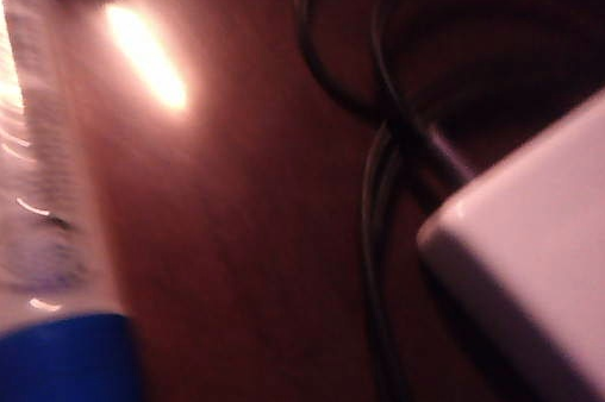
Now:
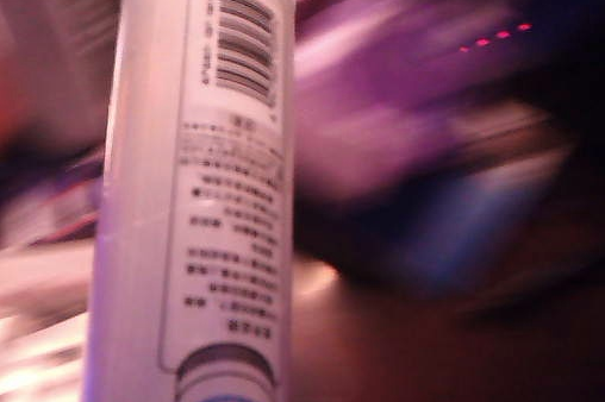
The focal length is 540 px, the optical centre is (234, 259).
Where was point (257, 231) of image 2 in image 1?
moved
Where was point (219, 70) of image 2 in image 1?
moved
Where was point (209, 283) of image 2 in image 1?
moved
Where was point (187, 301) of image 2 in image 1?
moved
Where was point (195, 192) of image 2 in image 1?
moved
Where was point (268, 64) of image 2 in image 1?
moved
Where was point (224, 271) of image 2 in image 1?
moved
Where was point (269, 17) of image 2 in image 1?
moved
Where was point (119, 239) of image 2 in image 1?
moved
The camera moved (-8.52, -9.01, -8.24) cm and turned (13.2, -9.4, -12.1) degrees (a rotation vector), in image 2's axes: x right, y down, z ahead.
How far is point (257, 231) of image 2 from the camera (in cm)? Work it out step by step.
In image 1: it moved, so can't triangulate
Estimated depth ≈ 9.2 cm
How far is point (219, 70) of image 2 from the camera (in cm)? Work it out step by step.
In image 1: it moved, so can't triangulate
Estimated depth ≈ 9.5 cm
